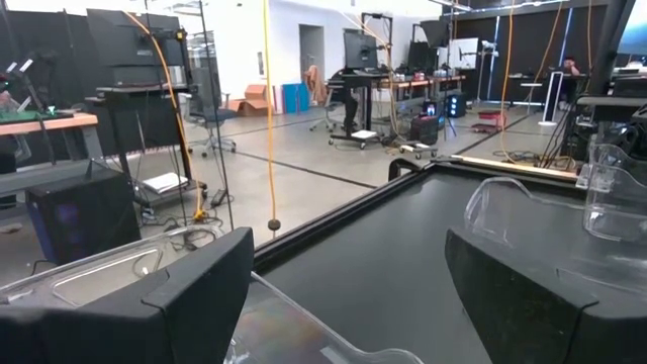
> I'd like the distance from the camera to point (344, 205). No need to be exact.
About 22 inches
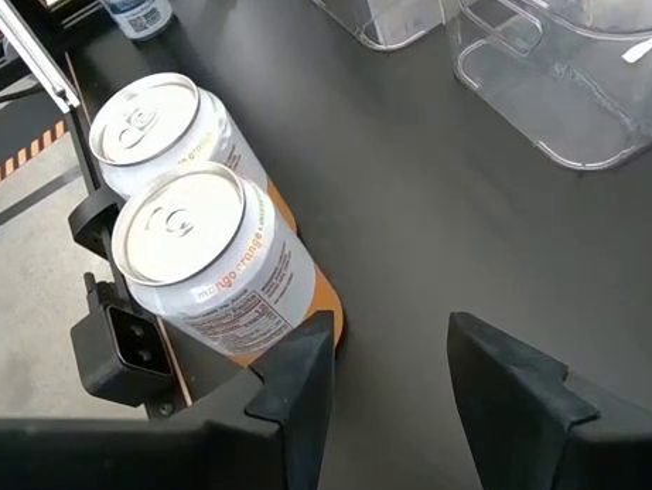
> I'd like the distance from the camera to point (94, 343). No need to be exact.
About 10 inches
